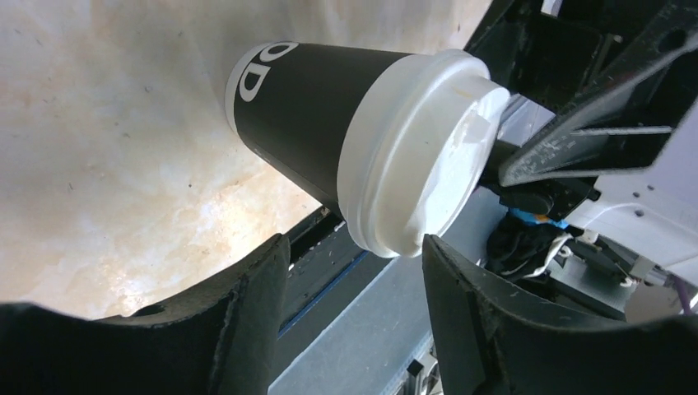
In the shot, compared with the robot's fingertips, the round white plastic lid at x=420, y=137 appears higher.
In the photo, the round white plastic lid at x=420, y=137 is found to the right of the gripper.
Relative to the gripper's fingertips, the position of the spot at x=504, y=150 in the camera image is higher.
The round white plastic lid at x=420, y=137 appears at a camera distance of 11.3 centimetres.
